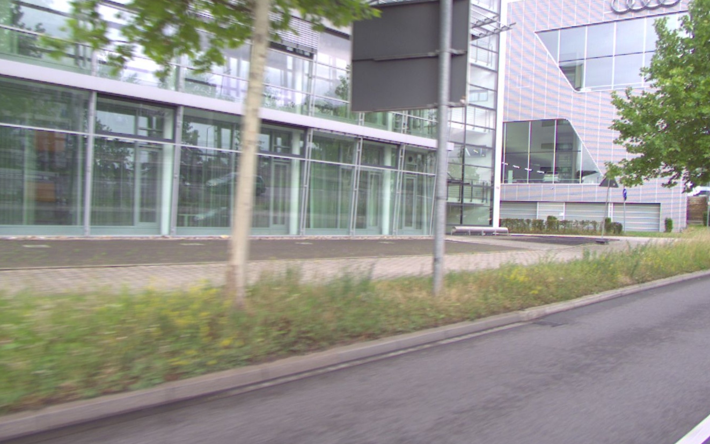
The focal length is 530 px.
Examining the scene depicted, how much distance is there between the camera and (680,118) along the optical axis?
24.1 metres

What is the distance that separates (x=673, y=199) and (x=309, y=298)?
55432 mm

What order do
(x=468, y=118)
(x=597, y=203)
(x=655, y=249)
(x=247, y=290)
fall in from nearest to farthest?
(x=247, y=290), (x=655, y=249), (x=468, y=118), (x=597, y=203)

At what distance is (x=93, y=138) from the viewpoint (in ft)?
46.4

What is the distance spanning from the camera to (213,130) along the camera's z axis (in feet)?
63.3

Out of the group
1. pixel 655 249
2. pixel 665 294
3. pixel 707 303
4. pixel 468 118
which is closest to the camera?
pixel 707 303

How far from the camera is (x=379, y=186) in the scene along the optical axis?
24073 mm

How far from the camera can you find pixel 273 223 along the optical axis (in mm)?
22725

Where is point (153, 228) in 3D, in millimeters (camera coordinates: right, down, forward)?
(-6434, 193, 16401)

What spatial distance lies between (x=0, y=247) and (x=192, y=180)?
30.7m

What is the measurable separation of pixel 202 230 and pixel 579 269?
11.5 metres

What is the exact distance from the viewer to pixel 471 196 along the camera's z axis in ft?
110

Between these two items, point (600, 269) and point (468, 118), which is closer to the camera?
point (600, 269)

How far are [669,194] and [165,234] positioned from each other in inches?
2013

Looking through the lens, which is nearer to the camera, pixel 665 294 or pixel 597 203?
pixel 665 294

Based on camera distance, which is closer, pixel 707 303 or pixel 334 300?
pixel 334 300

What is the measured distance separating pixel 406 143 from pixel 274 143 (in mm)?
6204

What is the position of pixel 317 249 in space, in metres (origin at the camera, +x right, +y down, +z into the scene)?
(-1.03, 0.71, 14.51)

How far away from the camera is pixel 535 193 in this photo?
191ft

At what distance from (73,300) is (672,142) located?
903 inches

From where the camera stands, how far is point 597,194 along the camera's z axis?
183 ft

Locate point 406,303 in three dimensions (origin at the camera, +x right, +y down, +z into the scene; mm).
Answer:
(727, 1138, 7850)

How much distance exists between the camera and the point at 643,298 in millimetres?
11057
